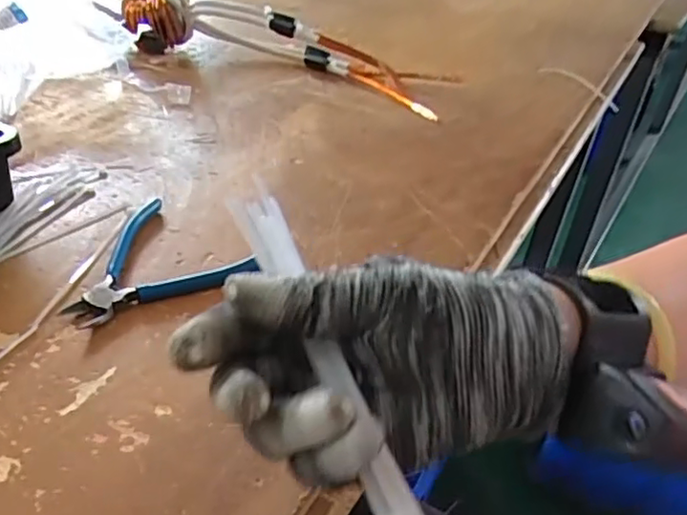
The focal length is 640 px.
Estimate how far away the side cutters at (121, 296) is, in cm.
44.4
